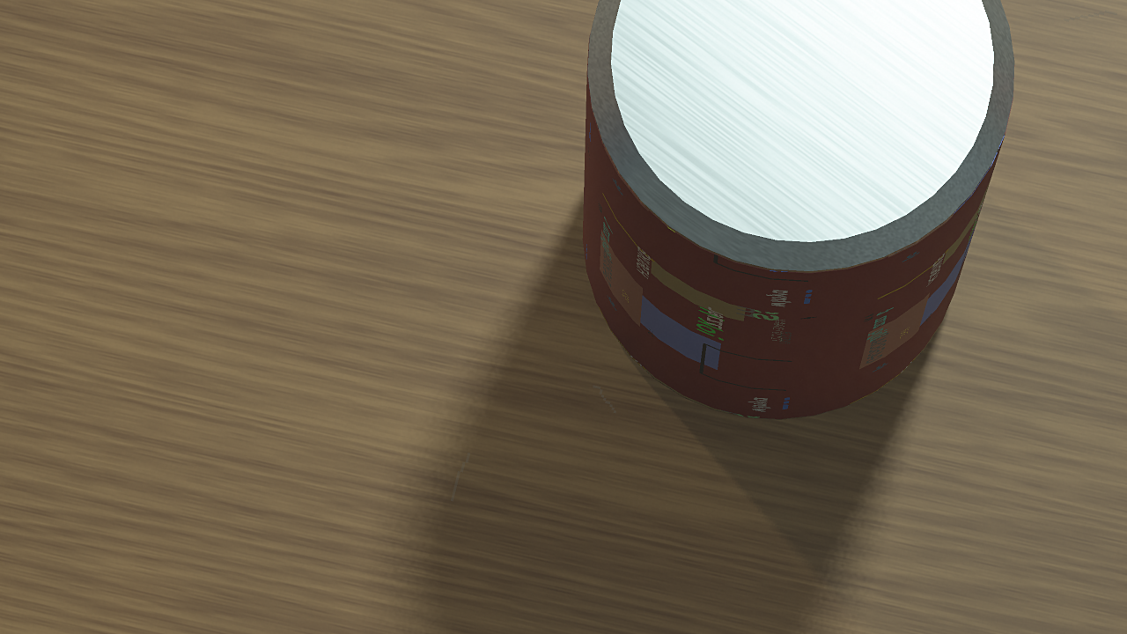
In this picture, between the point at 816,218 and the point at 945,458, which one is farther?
the point at 945,458

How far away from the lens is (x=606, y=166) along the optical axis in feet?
2.52

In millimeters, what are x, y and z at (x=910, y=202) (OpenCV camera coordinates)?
(59, -19, 753)

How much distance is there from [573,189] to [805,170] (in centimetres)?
12.1

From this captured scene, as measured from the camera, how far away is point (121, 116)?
87.3 centimetres

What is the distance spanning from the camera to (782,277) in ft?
2.49

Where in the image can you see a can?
(786,187)

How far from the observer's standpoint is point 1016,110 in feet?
2.87

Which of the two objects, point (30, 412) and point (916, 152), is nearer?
point (916, 152)

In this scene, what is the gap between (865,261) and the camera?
2.475 ft

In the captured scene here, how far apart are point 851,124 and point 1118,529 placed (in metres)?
0.13

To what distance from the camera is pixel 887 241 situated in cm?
75.4

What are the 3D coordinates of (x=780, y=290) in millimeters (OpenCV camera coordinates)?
(38, -5, 766)

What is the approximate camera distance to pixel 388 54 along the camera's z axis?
2.875 feet

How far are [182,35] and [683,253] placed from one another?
0.508 feet

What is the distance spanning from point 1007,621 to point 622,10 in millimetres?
158

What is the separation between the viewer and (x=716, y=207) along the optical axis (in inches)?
29.64
